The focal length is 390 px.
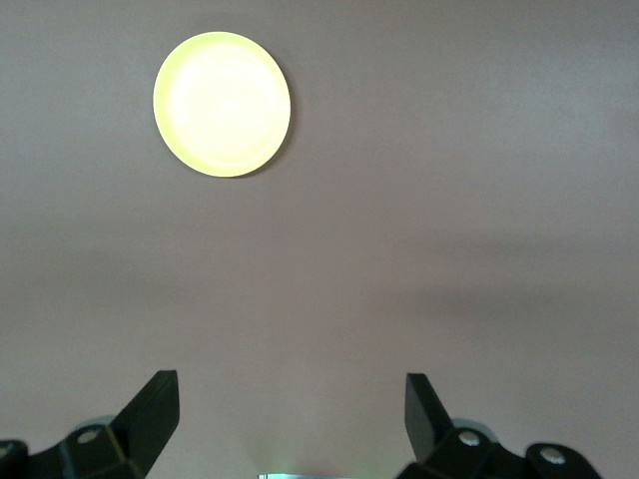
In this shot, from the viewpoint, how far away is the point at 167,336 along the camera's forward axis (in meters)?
0.614

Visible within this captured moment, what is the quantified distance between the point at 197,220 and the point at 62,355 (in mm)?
334

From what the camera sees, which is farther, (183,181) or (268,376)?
(268,376)

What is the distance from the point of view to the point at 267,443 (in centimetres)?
64.9

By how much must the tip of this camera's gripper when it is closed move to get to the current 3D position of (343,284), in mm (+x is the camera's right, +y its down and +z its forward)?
(44, 6, 418)

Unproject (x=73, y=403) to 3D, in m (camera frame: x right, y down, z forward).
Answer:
(-0.422, 0.276, 0.650)

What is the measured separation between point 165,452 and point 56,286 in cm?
33.5

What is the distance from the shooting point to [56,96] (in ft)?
1.763

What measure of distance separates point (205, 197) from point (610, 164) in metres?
0.569

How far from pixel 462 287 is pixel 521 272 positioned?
87 mm

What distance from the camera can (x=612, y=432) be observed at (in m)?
0.615

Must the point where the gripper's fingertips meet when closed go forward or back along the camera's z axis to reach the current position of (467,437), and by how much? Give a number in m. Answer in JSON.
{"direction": "back", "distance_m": 0.060}

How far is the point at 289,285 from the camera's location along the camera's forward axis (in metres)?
0.586

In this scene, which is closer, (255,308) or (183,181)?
(183,181)

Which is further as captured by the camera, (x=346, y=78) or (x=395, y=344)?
(x=395, y=344)

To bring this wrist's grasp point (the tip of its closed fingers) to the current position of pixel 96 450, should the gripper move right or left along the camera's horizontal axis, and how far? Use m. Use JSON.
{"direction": "left", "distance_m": 0.048}

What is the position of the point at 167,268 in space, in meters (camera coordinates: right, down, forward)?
(-0.237, 0.043, 0.589)

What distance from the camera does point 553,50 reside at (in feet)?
1.632

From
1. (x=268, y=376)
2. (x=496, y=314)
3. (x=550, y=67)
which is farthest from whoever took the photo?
(x=268, y=376)

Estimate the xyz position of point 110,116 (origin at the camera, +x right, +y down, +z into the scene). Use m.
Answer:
(-0.299, -0.177, 0.541)

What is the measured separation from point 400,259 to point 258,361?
0.911 ft

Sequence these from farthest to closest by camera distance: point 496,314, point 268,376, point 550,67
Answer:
point 268,376 > point 496,314 > point 550,67

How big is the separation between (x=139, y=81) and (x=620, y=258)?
728mm

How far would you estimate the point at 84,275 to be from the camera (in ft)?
1.961

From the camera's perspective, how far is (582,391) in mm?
602

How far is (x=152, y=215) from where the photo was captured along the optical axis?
571 millimetres

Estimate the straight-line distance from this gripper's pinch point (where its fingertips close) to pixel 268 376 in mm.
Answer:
490
